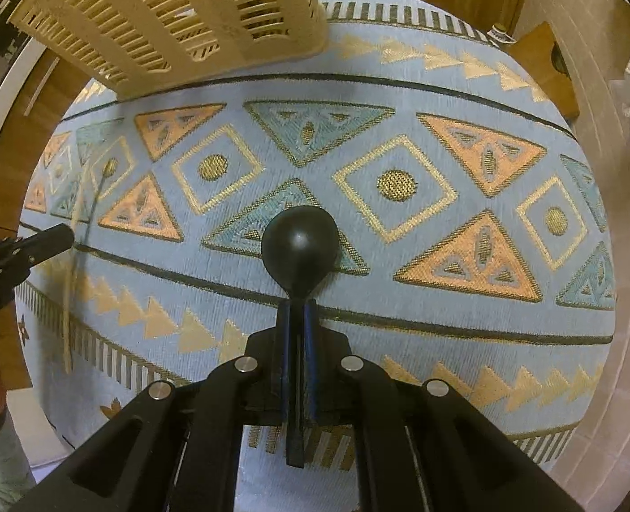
> From the viewpoint of this shot, is the black spoon located at column 299, row 240 under 20 cm away? (Y/N)
Y.
